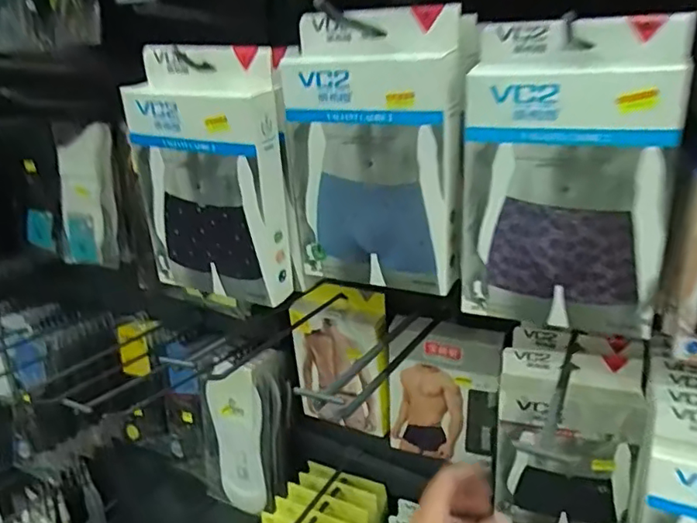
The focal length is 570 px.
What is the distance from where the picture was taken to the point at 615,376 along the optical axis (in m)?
0.557

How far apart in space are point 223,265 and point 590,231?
0.965ft

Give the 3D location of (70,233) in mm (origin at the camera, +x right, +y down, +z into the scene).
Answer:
(-425, -42, 871)

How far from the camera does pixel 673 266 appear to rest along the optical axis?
398 mm

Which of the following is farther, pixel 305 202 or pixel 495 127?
pixel 305 202

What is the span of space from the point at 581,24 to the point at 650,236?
14.3 cm

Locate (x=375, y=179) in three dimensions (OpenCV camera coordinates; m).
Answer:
(0.021, -0.062, 0.430)

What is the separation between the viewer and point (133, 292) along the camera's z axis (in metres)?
0.975

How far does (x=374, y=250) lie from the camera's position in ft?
1.501

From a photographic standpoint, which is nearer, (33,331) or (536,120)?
(536,120)

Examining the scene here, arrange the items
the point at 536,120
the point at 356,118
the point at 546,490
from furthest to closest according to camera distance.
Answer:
1. the point at 546,490
2. the point at 356,118
3. the point at 536,120

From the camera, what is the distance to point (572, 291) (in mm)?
402

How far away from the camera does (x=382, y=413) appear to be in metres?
0.792

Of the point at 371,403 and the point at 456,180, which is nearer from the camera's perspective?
the point at 456,180

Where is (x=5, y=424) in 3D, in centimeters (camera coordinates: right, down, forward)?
(-69.2, 32.7, 114.5)

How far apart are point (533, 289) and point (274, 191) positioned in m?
0.219

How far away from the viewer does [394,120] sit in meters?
0.404

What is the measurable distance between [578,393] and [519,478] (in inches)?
4.95

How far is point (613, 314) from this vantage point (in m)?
0.396

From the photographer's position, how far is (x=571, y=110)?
35.6cm

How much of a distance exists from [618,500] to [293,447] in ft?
1.599

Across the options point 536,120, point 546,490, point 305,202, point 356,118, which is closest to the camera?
point 536,120

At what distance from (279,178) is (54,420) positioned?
0.707 m
